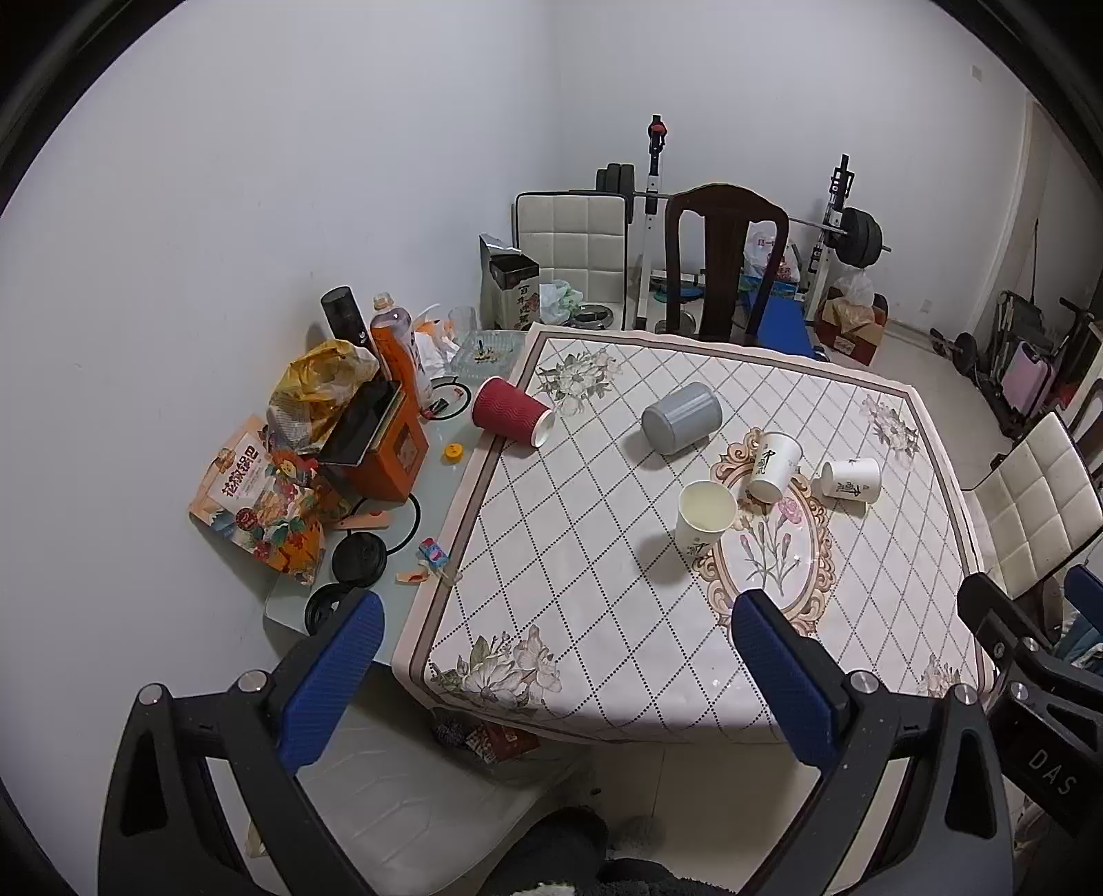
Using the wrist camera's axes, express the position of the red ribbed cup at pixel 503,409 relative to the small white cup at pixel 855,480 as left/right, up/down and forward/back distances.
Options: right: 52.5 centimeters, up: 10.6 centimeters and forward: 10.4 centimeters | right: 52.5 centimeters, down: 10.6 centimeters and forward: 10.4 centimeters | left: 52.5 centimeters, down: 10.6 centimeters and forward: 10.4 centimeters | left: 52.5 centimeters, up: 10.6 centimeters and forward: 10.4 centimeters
left: 52.5 centimeters, up: 10.6 centimeters and forward: 10.4 centimeters

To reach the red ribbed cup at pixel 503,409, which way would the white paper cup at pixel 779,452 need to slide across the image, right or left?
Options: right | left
left

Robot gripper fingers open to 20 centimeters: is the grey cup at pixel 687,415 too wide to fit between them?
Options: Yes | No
No

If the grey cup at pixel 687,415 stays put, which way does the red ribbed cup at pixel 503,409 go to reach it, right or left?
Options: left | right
right

